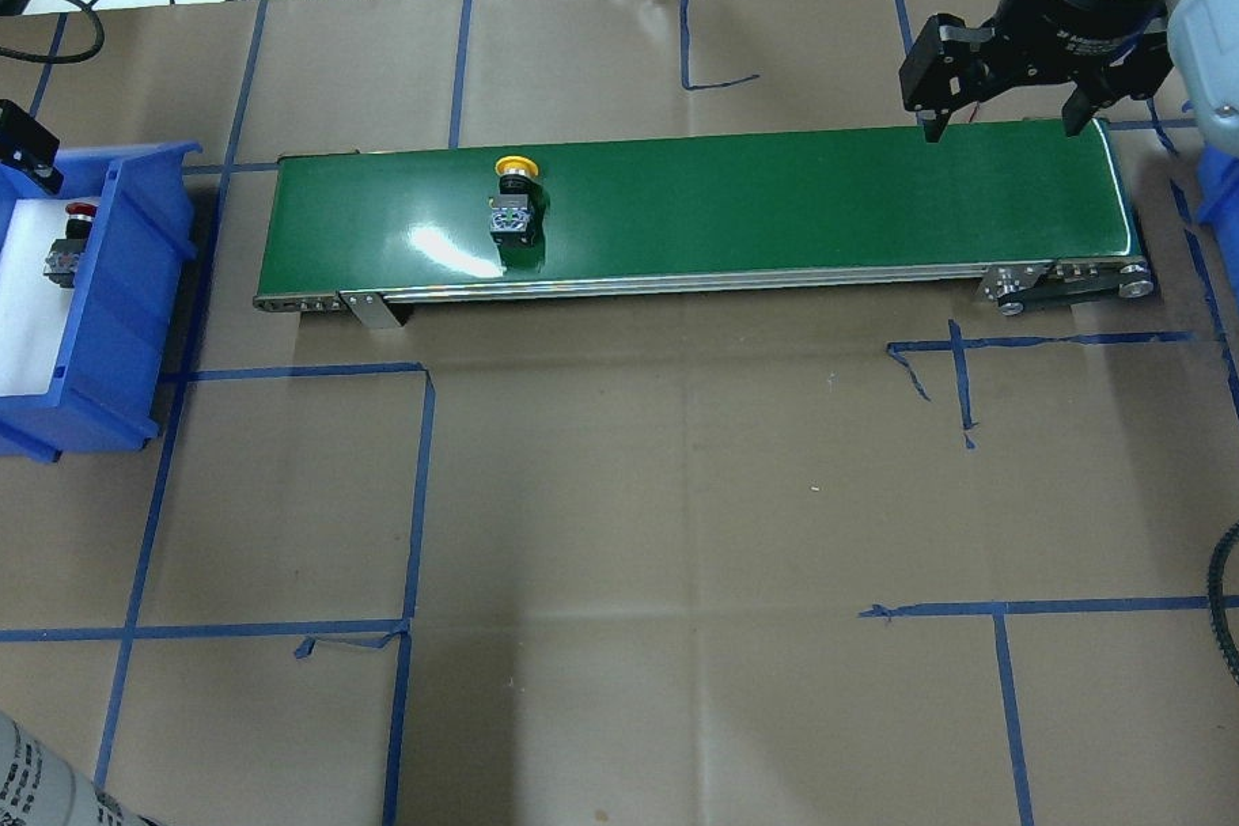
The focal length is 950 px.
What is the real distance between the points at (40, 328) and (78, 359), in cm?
18.2
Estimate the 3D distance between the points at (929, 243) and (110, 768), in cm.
80.9
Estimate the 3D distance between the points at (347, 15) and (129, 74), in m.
0.251
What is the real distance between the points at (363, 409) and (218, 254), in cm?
24.3
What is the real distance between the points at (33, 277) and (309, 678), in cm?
49.2
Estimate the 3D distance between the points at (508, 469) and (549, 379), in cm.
9.2
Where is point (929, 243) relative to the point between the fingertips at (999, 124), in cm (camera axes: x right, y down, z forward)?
1.3, 5.0, 21.5
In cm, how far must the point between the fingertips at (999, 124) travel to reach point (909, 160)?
25.4
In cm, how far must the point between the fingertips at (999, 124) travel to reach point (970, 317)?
29.2
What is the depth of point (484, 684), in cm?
77.2
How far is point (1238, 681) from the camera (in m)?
0.745
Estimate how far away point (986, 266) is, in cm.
83.7
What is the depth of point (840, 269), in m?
0.844
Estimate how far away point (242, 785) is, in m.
0.750
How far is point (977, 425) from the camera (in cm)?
84.0
